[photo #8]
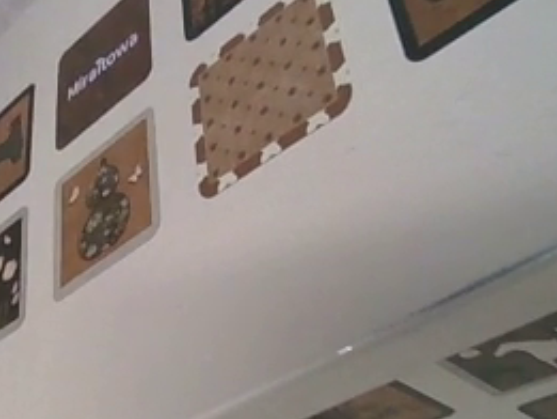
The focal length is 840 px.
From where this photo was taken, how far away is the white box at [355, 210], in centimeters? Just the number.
14.9

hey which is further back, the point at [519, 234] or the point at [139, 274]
point at [139, 274]

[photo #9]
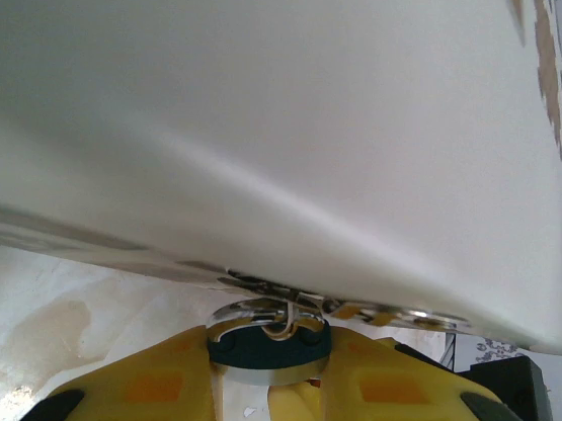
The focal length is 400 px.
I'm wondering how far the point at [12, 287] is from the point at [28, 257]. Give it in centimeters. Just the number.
0.9

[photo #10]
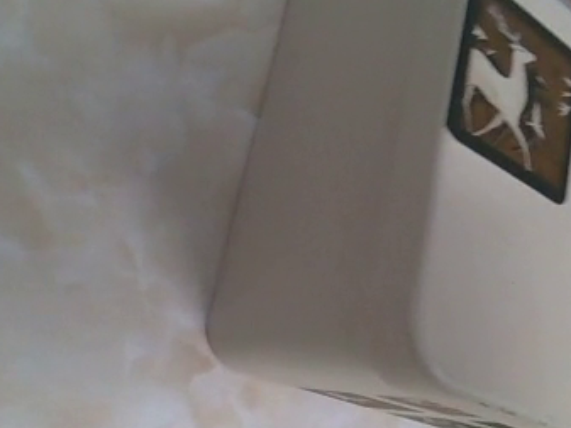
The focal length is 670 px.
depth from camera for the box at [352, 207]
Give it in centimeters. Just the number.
14.7

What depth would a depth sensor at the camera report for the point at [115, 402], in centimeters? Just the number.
16.8

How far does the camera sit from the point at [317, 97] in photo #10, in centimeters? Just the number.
18.1

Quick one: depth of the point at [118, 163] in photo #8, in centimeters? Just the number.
20.6

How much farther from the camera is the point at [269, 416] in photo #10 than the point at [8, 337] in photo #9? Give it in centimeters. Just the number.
8.1

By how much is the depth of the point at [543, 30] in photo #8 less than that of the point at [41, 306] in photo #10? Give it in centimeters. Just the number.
2.3

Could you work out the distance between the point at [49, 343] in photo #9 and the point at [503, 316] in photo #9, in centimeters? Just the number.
12.5

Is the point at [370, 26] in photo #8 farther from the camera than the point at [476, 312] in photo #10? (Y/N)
Y

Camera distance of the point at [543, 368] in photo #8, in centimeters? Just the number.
15.9

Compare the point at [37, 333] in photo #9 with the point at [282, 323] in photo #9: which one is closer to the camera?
point at [282, 323] in photo #9

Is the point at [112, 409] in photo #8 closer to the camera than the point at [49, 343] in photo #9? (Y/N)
N

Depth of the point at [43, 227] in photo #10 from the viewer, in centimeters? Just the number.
16.6

